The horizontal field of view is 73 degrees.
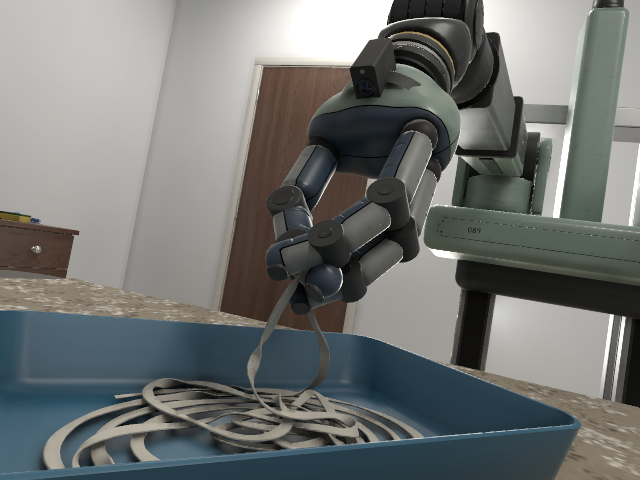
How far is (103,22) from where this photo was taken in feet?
8.166

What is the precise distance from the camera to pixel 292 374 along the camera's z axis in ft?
0.971

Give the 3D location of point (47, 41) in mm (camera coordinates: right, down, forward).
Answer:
(-1373, -1000, 2198)

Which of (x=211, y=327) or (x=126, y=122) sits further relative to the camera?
(x=126, y=122)

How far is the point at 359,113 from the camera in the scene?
0.239 metres

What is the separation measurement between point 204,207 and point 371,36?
1.443m

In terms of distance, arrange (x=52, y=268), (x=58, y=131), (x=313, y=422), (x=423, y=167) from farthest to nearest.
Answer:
(x=58, y=131) → (x=52, y=268) → (x=313, y=422) → (x=423, y=167)

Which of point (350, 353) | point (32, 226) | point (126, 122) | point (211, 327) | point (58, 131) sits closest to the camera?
point (211, 327)

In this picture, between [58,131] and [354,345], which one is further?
[58,131]

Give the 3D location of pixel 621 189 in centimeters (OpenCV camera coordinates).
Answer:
(142.5, -23.9, 206.2)

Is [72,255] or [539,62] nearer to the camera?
[539,62]

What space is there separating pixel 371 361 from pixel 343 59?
252.4cm

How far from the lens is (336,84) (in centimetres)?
257.8

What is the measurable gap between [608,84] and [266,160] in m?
1.995

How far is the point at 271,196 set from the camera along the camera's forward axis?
0.231 meters

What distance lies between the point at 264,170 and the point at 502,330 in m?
1.604

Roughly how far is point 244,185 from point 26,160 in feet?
3.708

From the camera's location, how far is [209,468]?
0.102 m

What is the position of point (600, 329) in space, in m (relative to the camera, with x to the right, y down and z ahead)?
(1.307, 0.417, 2.033)

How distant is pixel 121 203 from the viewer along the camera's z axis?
2.806 m

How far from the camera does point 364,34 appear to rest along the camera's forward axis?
2.551 metres

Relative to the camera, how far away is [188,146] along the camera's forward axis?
2863mm

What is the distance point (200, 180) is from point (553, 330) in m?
2.179
